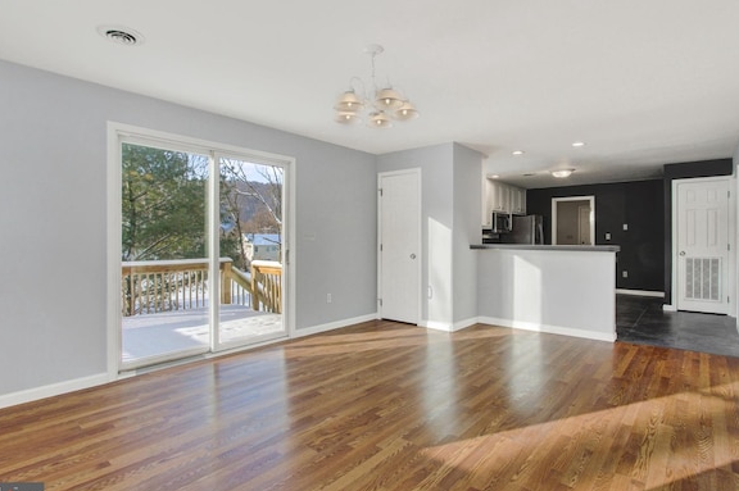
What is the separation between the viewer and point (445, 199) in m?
5.09

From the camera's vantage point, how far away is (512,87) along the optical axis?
324 cm

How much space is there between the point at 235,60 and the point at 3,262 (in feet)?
6.86

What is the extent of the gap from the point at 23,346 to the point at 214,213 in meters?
1.78

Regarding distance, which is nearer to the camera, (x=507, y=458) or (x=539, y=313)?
(x=507, y=458)

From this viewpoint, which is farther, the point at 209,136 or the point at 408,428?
the point at 209,136

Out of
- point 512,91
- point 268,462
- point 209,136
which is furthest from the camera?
point 209,136

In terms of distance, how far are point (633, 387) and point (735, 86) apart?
96.4 inches

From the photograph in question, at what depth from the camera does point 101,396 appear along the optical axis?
3.01 meters

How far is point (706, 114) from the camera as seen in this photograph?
3.90 meters

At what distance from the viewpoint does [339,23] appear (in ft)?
7.40

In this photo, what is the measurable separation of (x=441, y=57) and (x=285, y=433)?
101 inches

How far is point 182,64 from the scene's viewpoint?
2816 mm

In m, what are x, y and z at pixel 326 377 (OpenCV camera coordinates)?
(-0.36, 1.09, 3.42)

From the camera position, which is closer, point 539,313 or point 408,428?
point 408,428

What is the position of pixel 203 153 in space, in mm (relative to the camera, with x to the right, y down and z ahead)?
(-1607, -894, 3956)

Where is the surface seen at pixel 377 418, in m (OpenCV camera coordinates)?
(0.05, 1.11, 2.67)

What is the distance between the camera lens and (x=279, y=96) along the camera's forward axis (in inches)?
136

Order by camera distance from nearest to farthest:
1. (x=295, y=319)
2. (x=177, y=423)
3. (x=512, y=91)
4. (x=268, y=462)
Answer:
(x=268, y=462)
(x=177, y=423)
(x=512, y=91)
(x=295, y=319)

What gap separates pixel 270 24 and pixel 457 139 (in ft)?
10.1

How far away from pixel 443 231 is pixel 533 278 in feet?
4.15

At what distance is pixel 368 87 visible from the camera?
316 cm

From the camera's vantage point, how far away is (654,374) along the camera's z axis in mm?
3504
